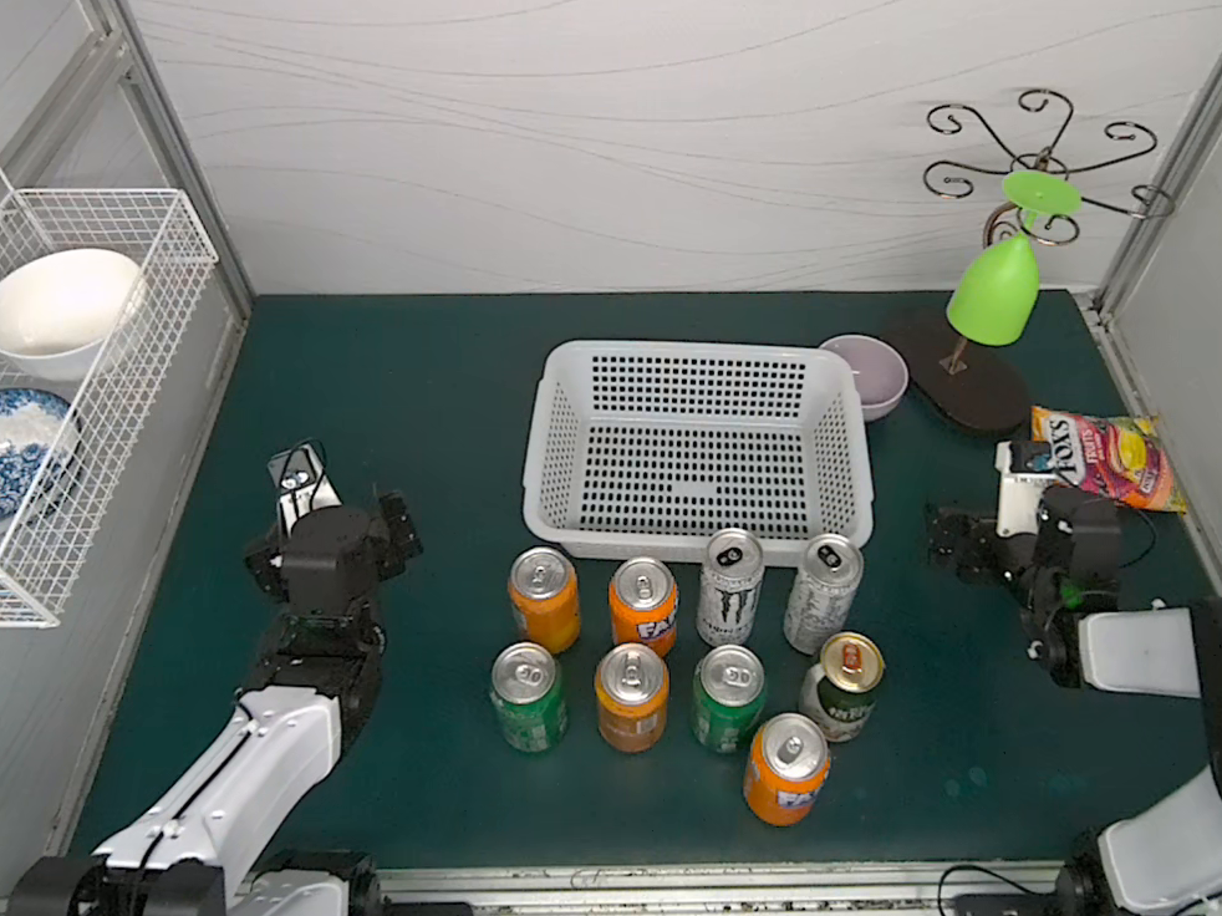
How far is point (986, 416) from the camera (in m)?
1.115
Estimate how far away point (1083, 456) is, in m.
1.048
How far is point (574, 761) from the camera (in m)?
0.872
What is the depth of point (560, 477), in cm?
100.5
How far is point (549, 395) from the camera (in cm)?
102.3
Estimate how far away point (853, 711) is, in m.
0.804
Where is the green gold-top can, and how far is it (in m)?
(836, 690), 0.788 m
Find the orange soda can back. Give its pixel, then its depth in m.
(634, 678), 0.788 m
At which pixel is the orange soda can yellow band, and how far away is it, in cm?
(546, 594), 84.5 cm
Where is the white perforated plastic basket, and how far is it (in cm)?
(624, 431), 110.2 cm
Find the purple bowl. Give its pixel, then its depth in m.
(881, 370), 1.121 m
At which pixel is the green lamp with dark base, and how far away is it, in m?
(981, 385), 1.140 m
